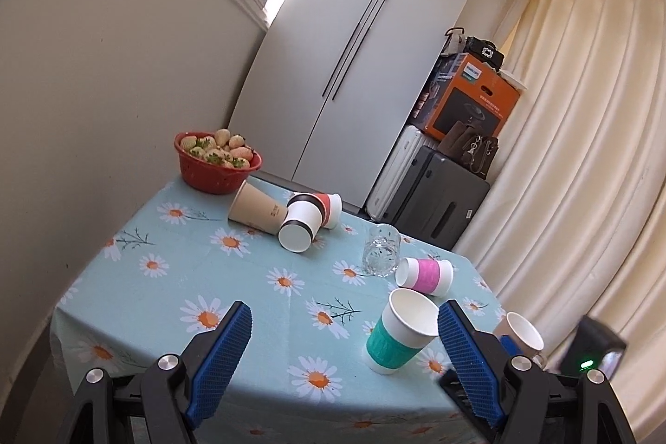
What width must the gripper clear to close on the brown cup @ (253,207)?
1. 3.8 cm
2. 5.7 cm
2
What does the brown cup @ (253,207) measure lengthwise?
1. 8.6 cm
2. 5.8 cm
1
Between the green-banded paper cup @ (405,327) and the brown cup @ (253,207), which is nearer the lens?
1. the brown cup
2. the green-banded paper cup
2
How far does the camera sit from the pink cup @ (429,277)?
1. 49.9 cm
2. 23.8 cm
1
